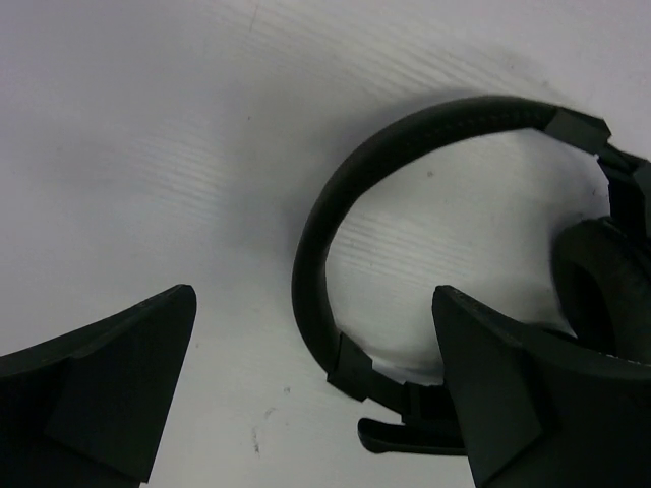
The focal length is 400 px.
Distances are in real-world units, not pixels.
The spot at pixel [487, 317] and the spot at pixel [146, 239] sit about 169 mm from each other.
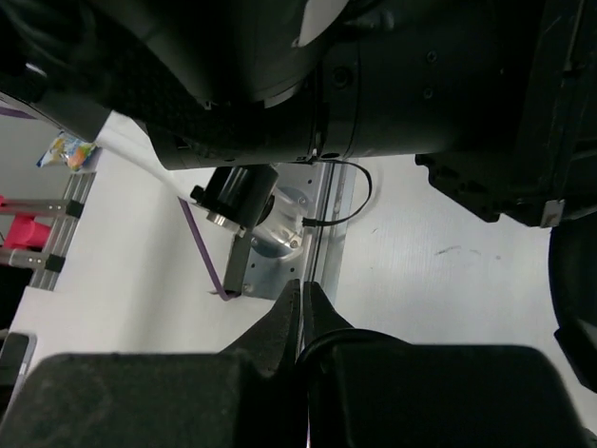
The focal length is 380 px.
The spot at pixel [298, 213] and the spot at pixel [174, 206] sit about 244 mm from each other.
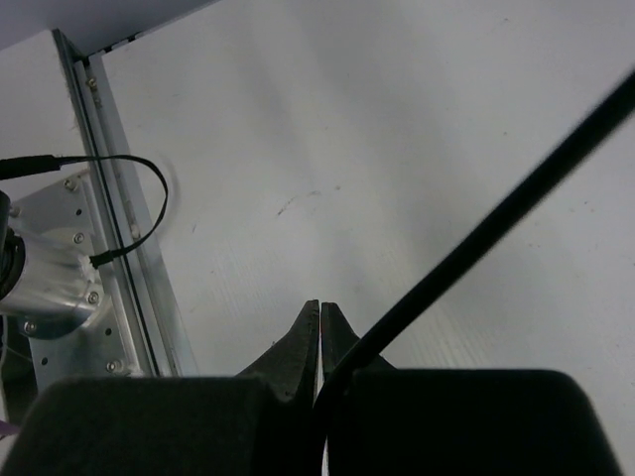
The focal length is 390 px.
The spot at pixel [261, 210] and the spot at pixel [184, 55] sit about 201 mm from each other.
